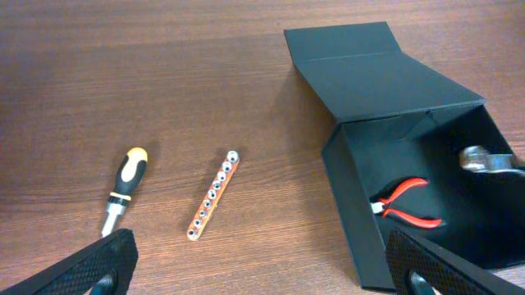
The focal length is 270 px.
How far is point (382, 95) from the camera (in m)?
0.35
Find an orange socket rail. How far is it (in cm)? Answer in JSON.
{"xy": [228, 167], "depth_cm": 34.4}
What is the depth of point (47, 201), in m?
0.33
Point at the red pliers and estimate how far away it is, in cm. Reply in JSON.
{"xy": [380, 206], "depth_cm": 34.2}
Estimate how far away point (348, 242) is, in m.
0.33
